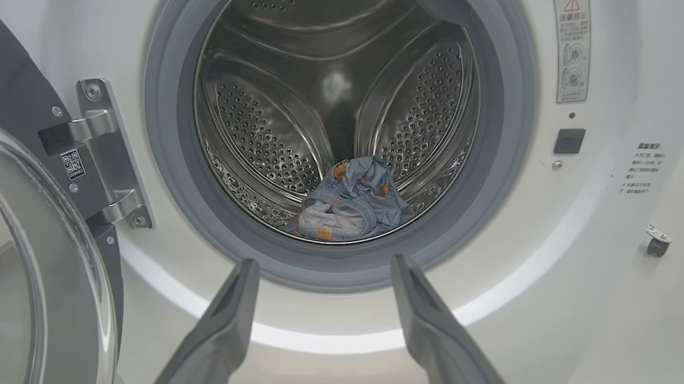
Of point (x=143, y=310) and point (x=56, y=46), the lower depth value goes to point (x=56, y=46).
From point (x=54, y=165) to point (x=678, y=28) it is 17 inches.
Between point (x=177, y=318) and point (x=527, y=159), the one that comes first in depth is point (x=527, y=159).
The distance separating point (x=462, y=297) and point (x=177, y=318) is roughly 12 inches.
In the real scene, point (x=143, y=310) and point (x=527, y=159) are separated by 16 inches, point to point.
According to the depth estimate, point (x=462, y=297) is 14 inches from the camera.
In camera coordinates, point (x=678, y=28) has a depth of 9 inches.
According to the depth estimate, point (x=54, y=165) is 9 inches from the camera.
